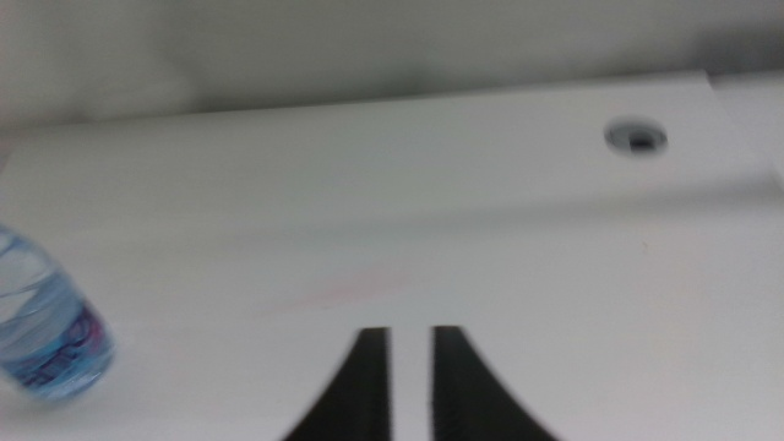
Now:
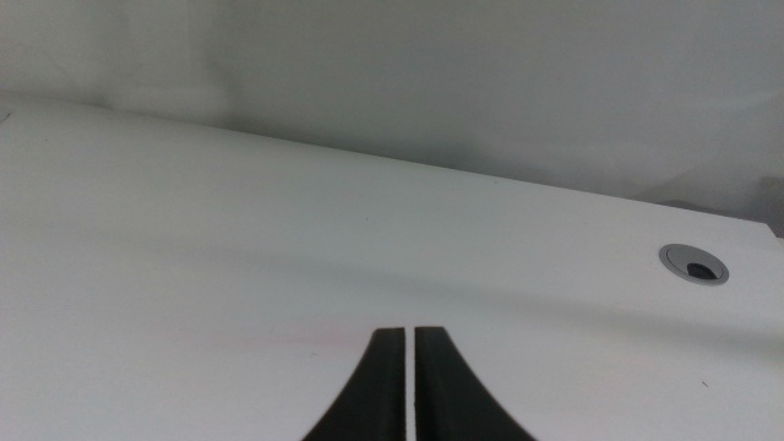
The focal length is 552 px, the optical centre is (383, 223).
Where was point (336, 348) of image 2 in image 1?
[346, 297]
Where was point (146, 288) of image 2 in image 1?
[183, 287]
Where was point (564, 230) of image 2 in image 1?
[518, 134]
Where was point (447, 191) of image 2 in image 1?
[410, 122]
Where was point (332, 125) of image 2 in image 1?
[293, 84]
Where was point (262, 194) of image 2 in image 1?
[250, 172]
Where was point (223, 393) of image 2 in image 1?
[269, 356]
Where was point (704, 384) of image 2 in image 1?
[645, 248]
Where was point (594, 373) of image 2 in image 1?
[554, 262]
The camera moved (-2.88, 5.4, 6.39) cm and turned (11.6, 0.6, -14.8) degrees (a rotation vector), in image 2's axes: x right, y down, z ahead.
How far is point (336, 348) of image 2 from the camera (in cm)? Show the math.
Match in image 1: (346, 297)
Lens distortion: small
Without the rotation = (346, 297) rotated by (-11.6, -0.6, 14.8) degrees = (305, 401)
Parallax in y = 401 − 348 = 53 px
Pixels from centre = 401 − 223 = 178 px
Depth = (focal length × move down − pixels from centre × move ahead) / parallax = (552 × 5.4 − 178 × 6.39) / 53 = (2980.8 − 1137.42) / 53 = 1843.38 / 53 = 34.8 cm
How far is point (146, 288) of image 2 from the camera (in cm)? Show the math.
Match in image 1: (183, 287)
Lens distortion: small
Without the rotation = (183, 287) rotated by (-11.6, -0.6, 14.8) degrees = (144, 346)
Parallax in y = 346 − 288 = 58 px
Pixels from centre = 346 − 223 = 123 px
Depth = (focal length × move down − pixels from centre × move ahead) / parallax = (552 × 5.4 − 123 × 6.39) / 58 = (2980.8 − 785.97) / 58 = 2194.83 / 58 = 37.8 cm
